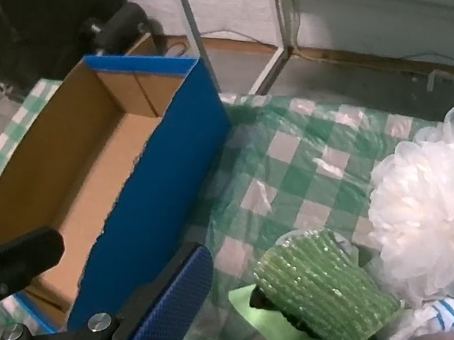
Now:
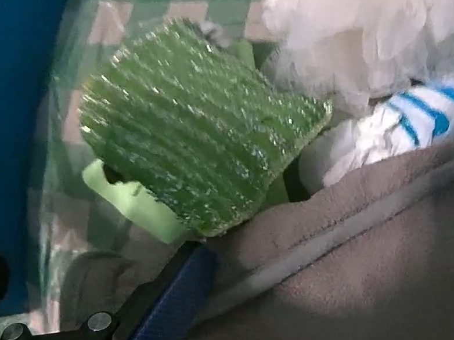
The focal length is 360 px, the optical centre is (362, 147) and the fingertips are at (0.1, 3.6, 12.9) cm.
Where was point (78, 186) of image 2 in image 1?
[221, 300]
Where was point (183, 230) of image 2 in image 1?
out of view
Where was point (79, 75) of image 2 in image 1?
[232, 227]
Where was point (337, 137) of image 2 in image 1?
[403, 318]
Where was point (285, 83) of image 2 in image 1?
[379, 281]
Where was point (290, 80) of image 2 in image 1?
[382, 281]
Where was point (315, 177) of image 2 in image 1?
[386, 336]
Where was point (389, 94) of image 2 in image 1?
[433, 299]
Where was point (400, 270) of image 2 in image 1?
out of view
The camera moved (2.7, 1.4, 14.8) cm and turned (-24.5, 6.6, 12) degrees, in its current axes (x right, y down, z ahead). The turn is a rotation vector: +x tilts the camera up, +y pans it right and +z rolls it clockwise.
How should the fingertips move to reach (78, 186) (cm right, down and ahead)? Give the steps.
In image 1: (221, 300)
Lens distortion: too large to triangulate
Depth ≈ 17.0 cm
Right of the camera ≈ -17.5 cm
Down from the camera ≈ 2.4 cm
Offset = (right, down, depth) − fingertips = (-17.5, 2.4, 17.0) − (0.1, 3.6, 12.9) = (-17.6, -1.2, 4.1) cm
If I closed now, would that point be between the fingertips? no
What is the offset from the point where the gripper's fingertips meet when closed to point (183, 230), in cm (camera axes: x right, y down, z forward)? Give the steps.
In image 1: out of view, so can't triangulate
Depth ≈ 17.6 cm
Right of the camera ≈ -9.8 cm
Down from the camera ≈ 4.6 cm
Offset = (right, down, depth) − fingertips = (-9.8, 4.6, 17.6) − (0.1, 3.6, 12.9) = (-9.9, 1.0, 4.7) cm
If I closed now, would that point be between the fingertips? no
